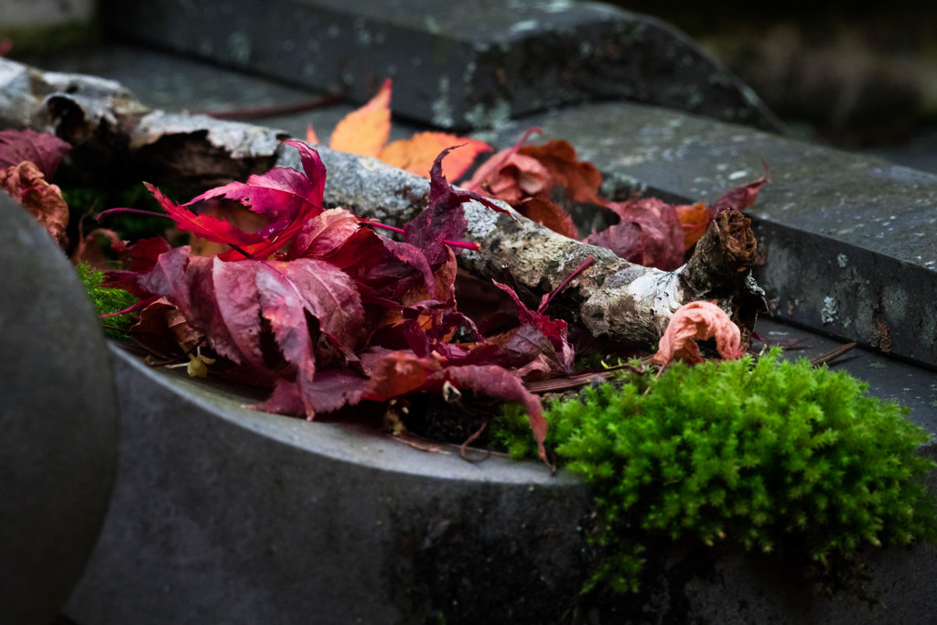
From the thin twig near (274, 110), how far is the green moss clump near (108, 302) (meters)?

approx. 0.274 m

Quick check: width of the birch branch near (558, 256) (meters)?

approx. 0.025 m

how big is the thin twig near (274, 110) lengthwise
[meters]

approx. 0.074 m

